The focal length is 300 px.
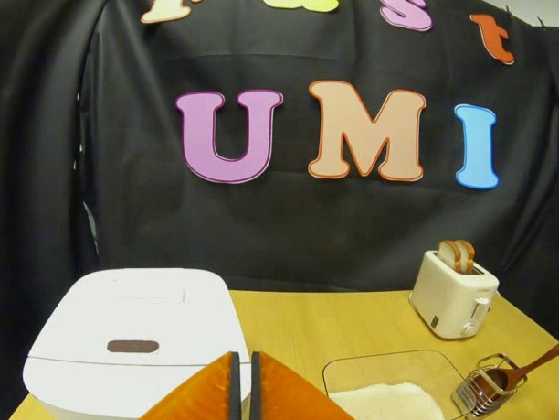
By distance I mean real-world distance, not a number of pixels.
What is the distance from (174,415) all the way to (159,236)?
793mm

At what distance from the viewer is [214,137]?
2.530 ft

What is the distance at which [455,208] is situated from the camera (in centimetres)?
75.6

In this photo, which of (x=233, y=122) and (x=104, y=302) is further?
(x=233, y=122)

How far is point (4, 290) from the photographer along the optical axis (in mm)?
433

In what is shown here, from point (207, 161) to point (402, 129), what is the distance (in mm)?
547

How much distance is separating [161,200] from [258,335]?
49.9 cm

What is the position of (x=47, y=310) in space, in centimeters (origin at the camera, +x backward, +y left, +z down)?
(-58.0, 64.9, 31.4)

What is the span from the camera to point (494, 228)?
2.371 feet

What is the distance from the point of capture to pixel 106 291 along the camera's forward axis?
319 millimetres

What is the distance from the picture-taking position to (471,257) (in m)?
0.528

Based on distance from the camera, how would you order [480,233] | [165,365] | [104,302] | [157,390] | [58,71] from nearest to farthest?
[157,390] < [165,365] < [104,302] < [58,71] < [480,233]

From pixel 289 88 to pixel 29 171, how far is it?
72.3cm

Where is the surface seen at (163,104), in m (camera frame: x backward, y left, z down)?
(-0.752, 0.326, -0.354)

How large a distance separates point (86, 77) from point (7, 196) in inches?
17.90

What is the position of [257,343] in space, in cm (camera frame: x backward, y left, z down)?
(-51.1, 3.8, 29.3)

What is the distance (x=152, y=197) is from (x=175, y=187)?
0.074 metres

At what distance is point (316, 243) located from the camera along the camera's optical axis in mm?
809

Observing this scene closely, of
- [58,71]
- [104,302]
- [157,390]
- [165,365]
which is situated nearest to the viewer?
[157,390]

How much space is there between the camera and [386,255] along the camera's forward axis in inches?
31.78

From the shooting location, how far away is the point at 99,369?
18.3cm
